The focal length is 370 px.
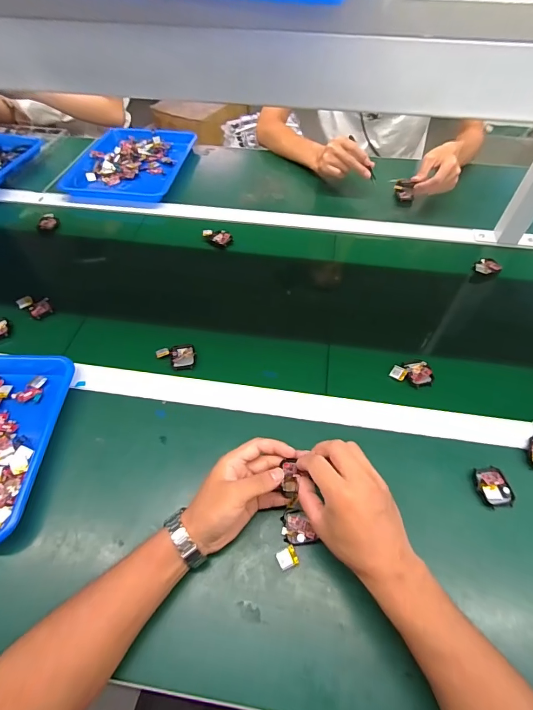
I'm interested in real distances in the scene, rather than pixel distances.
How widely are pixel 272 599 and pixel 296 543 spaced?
5.8 centimetres

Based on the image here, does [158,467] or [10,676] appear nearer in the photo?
[10,676]

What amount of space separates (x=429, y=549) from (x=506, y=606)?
0.274 feet

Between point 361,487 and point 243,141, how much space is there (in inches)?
62.66

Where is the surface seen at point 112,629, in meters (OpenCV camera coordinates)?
(-0.137, 0.244, 0.327)

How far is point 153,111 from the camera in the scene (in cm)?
206.1

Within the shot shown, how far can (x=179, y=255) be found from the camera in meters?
1.263

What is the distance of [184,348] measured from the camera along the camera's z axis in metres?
0.570

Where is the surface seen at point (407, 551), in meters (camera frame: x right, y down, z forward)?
(0.126, 0.176, 0.328)

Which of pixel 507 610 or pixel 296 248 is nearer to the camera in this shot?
pixel 507 610

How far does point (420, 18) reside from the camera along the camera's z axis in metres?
0.199

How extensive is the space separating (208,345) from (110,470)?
8.86 inches

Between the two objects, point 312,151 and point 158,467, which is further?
point 312,151

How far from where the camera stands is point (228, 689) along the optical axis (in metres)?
0.340

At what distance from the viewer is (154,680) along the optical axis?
0.335 meters

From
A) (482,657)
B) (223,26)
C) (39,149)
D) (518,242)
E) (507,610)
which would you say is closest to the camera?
(223,26)

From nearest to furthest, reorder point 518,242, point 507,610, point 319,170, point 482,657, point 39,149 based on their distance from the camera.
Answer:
point 482,657, point 507,610, point 518,242, point 319,170, point 39,149

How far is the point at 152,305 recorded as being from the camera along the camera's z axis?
1.305m

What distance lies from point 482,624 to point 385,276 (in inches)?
42.28

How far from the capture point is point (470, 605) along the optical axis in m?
0.379

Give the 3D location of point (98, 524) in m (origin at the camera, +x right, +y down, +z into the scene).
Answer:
(-0.194, 0.196, 0.424)

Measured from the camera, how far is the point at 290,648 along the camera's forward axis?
14.14 inches

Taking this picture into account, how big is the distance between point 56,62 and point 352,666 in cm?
56.3
